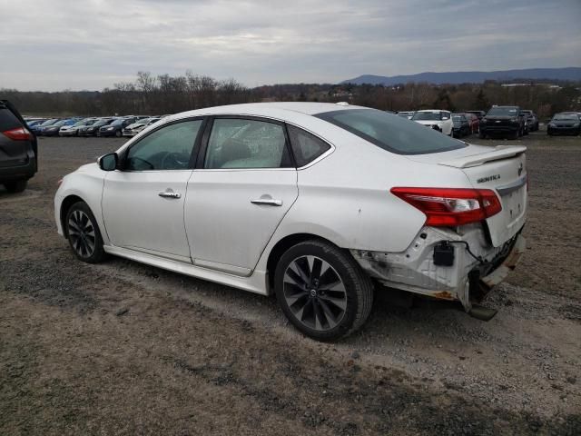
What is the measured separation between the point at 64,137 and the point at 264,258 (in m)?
40.5

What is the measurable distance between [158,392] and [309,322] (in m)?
1.11

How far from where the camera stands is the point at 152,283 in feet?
14.6

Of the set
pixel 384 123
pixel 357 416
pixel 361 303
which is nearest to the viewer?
pixel 357 416

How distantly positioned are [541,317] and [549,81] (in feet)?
263

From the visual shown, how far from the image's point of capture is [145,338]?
3422 mm

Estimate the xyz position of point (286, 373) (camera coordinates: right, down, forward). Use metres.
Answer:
(-0.03, 0.99, 2.95)

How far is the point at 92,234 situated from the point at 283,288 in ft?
8.27

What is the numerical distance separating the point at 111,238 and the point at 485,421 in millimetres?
3653

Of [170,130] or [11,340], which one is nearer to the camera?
[11,340]

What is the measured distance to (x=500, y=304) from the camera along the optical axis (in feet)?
12.5

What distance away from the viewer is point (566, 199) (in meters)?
8.07

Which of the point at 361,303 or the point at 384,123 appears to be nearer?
the point at 361,303

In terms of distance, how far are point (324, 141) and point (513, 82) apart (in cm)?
7317

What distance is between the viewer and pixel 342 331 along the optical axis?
314 centimetres

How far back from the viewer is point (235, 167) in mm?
3568

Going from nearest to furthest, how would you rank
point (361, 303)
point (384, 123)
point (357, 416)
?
point (357, 416) < point (361, 303) < point (384, 123)

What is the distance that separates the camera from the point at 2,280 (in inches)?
182

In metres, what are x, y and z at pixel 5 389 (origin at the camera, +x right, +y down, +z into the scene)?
(-1.73, 1.04, 2.82)

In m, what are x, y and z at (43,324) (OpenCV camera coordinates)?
(-1.95, 0.84, 3.66)

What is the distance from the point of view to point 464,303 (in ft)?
9.29

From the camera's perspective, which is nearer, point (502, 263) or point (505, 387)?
point (505, 387)

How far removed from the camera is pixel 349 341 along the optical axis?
329 cm
